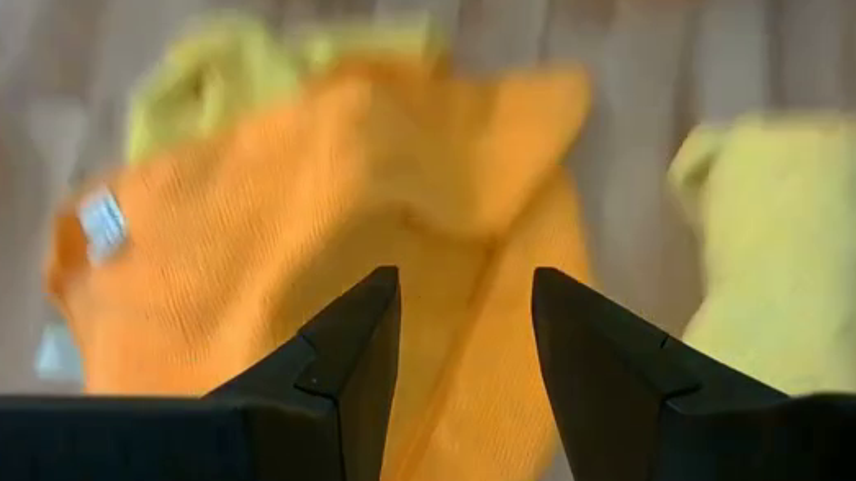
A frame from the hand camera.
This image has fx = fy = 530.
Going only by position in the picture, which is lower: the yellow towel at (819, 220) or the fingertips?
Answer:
the fingertips
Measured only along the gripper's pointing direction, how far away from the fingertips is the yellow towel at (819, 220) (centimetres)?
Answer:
approximately 10.1 cm
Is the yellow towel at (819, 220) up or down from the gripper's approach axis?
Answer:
down
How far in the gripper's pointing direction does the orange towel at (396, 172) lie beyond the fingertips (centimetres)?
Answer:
approximately 10.7 cm
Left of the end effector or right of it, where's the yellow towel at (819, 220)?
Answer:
right
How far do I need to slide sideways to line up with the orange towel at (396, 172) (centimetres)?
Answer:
2.1 cm to the left
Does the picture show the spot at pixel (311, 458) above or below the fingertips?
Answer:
below
